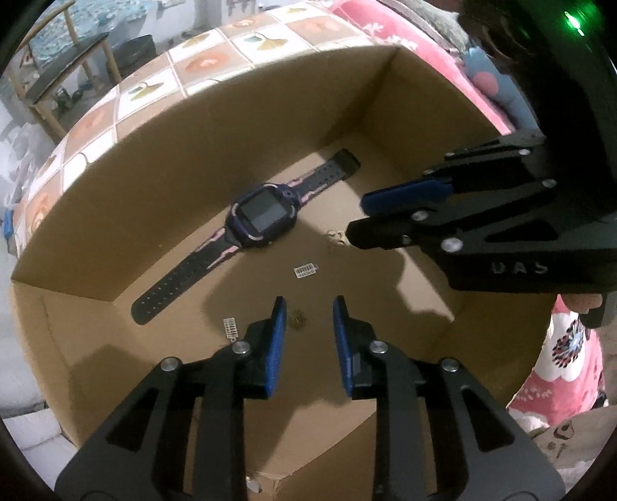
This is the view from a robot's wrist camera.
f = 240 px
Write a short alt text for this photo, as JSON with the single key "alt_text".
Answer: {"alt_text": "A dark watch and several small shiny items lie in an open cardboard box, with black and blue grippers reaching in."}
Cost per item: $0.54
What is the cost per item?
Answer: The cost per item is $0.54.
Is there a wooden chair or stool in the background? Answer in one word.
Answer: Yes
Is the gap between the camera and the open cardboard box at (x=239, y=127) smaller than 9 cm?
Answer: no
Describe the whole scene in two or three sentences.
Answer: An open cardboard box holds a dark watch with a patterned strap and a few tiny shiny trinkets. Black gripper jaws with blue parts reach in from the bottom and from the right. Around the box are a tile-patterned surface, pink patterned fabric and a wooden seat in the background.
